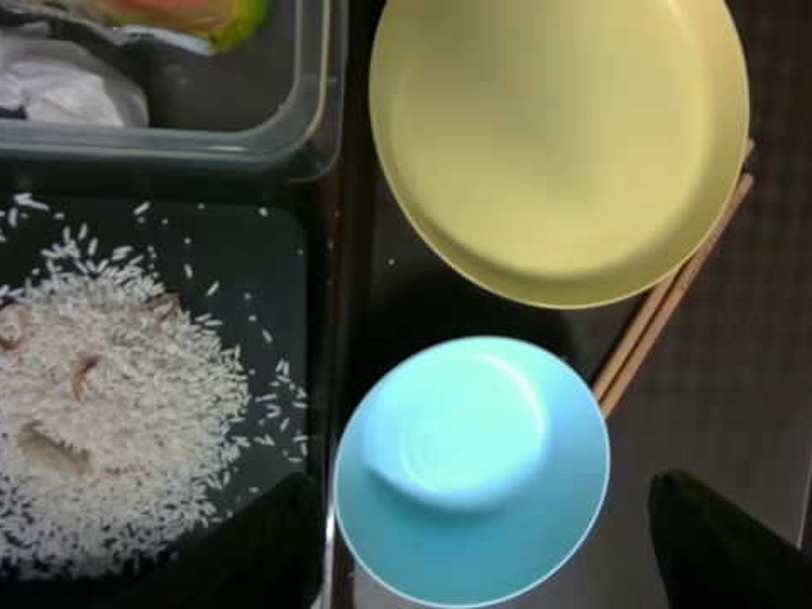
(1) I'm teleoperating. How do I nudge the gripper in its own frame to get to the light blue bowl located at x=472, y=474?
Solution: left 0.5 cm, down 12.6 cm and forward 14.1 cm
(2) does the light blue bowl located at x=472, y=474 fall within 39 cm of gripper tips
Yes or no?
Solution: yes
